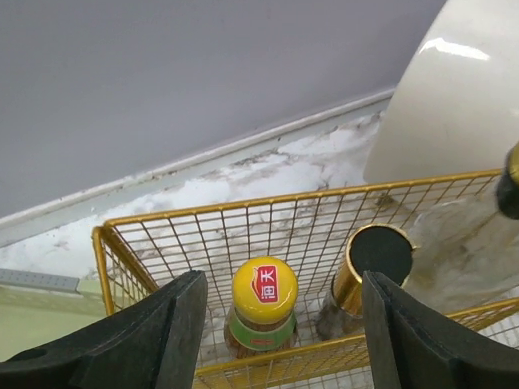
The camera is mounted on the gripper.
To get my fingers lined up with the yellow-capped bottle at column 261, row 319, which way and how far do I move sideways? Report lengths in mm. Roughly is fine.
13 left
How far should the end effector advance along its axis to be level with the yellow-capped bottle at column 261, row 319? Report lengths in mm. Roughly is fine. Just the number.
9
